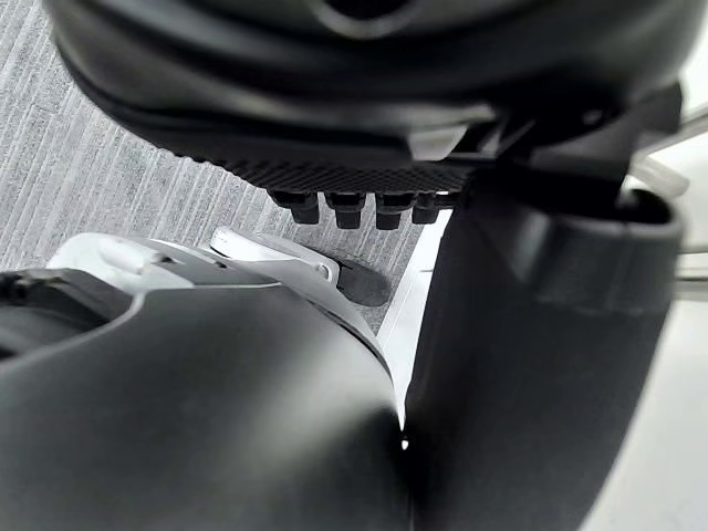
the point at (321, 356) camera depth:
8 centimeters
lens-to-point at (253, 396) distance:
6 centimeters
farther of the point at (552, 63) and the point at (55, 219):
The point at (55, 219)
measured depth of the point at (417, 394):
7 centimeters
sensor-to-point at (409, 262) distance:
61 centimeters
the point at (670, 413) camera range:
12 centimeters
